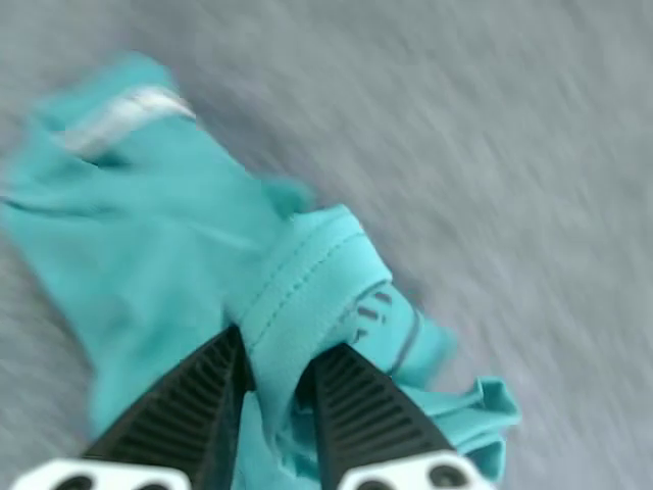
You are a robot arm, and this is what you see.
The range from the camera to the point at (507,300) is 0.216 meters.
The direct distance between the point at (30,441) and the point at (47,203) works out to 0.111 meters.
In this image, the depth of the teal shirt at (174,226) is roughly 0.177 meters.
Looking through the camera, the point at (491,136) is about 0.227 meters away.
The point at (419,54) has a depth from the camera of 0.233 meters.
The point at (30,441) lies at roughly 0.208 meters from the camera.
